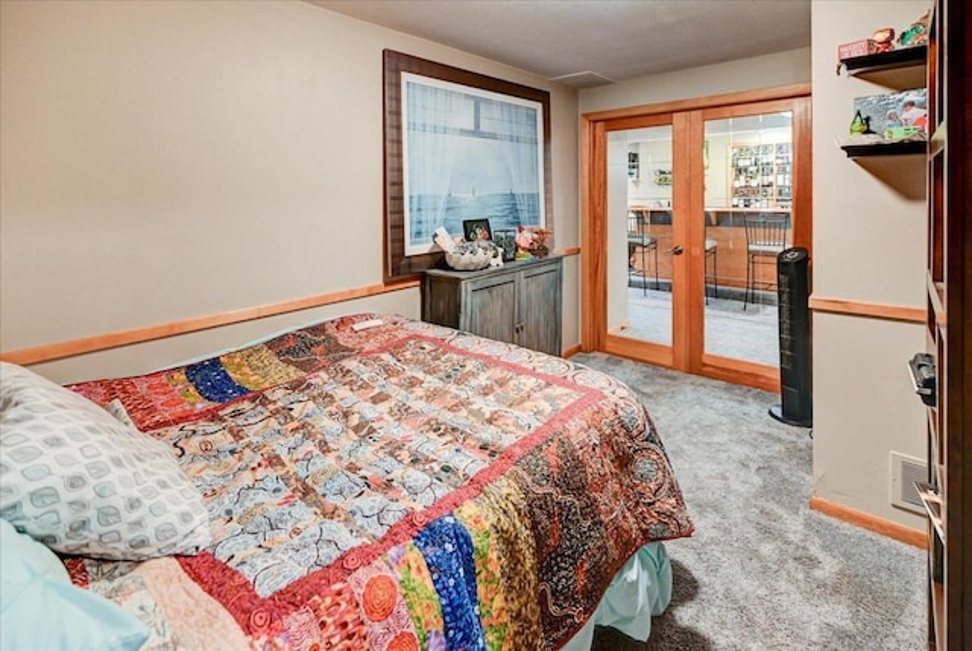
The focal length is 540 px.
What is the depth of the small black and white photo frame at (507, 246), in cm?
390.6
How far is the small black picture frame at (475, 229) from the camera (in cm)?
375.7
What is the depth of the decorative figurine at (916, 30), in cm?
193.7
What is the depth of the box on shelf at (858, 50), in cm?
209.6
